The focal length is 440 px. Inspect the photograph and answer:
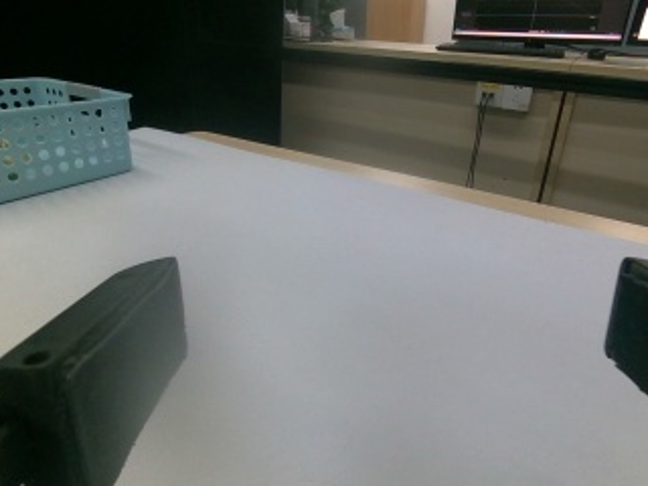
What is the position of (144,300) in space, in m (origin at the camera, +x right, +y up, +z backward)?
(-0.029, -0.009, -0.074)

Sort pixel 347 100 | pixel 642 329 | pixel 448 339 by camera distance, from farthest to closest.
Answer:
pixel 347 100
pixel 448 339
pixel 642 329

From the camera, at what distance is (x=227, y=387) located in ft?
0.709

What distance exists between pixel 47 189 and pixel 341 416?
397 mm

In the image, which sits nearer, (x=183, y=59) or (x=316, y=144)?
(x=183, y=59)

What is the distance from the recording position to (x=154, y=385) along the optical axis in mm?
77

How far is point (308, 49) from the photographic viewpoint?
1614 millimetres

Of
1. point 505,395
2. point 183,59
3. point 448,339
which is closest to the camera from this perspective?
point 505,395

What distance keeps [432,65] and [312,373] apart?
1.379 meters

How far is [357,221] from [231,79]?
111.9cm

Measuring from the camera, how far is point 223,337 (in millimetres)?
250

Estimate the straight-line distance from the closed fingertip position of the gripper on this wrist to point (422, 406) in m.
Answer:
0.121

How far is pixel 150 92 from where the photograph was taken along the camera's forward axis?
1.232 metres

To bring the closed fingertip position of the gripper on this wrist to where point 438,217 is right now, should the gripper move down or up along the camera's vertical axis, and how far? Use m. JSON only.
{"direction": "up", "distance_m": 0.030}

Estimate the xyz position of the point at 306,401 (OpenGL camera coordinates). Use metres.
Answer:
(-0.008, -0.075, -0.207)

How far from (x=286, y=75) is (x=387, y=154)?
51.5 cm

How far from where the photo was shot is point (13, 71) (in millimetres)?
1016

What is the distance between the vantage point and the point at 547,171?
137.2 centimetres

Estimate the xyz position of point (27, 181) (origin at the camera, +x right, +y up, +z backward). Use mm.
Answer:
(-280, 59, -434)

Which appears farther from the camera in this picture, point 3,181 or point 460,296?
point 3,181

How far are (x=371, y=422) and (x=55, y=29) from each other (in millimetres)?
1236

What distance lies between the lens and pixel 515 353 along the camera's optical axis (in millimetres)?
238

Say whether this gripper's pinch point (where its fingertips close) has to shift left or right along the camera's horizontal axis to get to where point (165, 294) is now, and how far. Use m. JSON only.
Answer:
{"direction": "left", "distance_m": 0.045}

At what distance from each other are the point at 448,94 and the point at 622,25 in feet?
2.000

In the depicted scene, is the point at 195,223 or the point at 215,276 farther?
the point at 195,223

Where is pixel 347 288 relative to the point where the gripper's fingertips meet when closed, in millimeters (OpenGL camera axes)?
(-1, -24, -182)

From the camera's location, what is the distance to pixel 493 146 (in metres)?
1.413
